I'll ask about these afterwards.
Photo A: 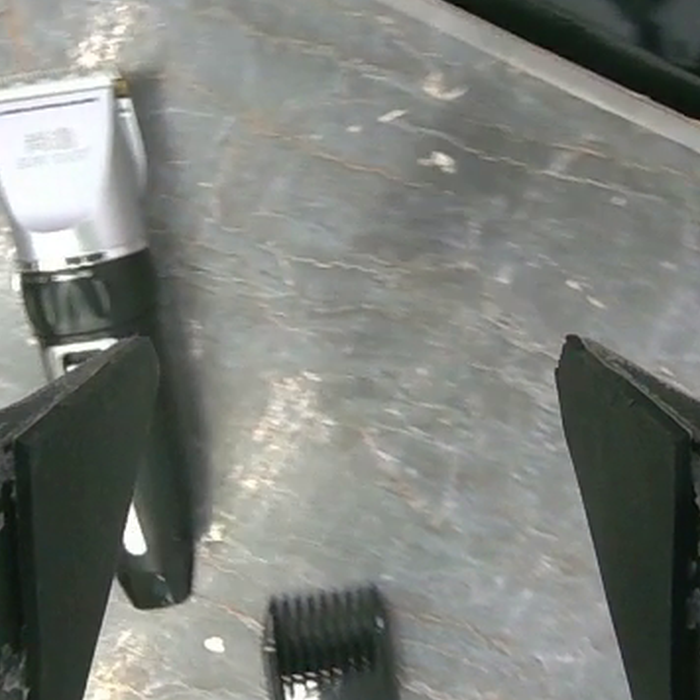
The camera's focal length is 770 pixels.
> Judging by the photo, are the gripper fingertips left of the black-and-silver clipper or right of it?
right
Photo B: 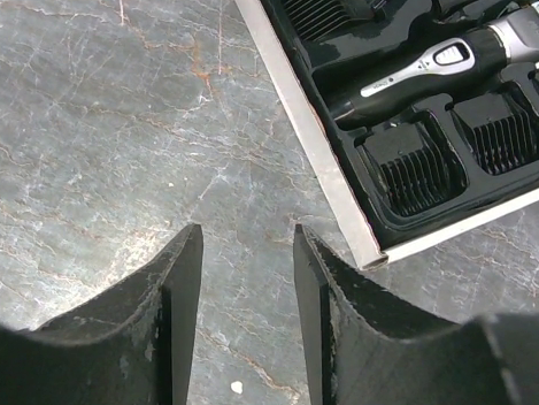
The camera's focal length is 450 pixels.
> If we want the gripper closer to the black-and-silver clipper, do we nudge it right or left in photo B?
right
